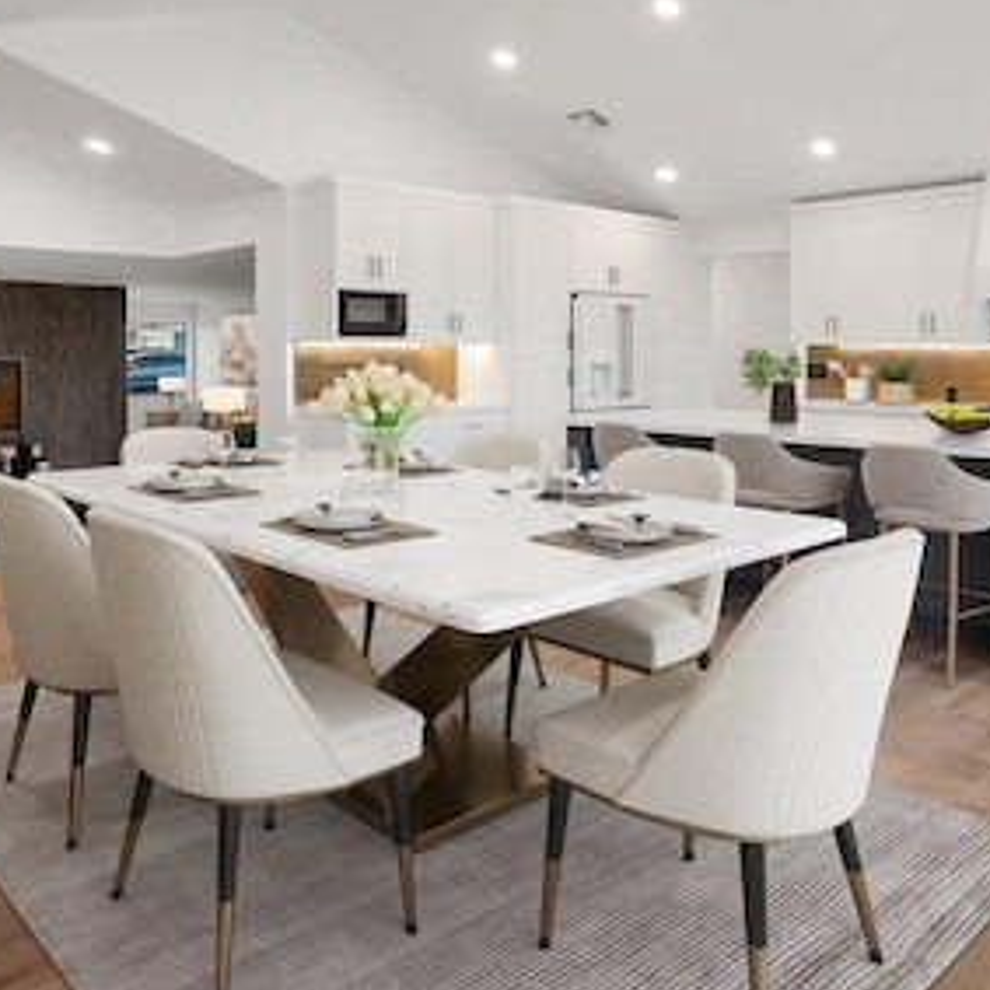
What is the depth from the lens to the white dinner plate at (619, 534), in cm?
239.5
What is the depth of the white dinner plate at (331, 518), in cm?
251.4
